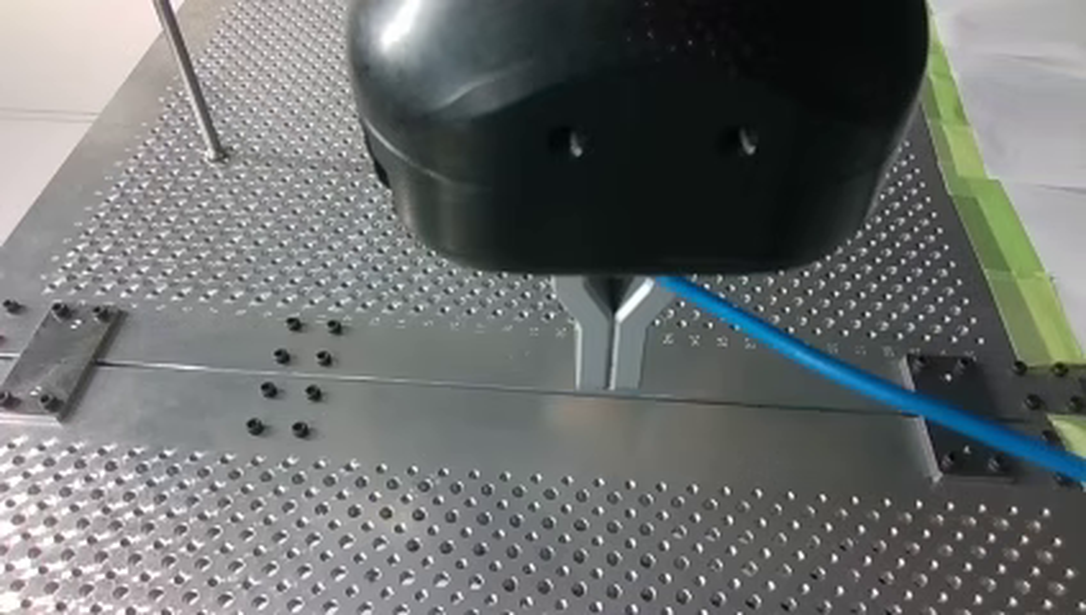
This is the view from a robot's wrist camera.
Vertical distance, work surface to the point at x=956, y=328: 0cm.
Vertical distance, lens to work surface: 44cm.
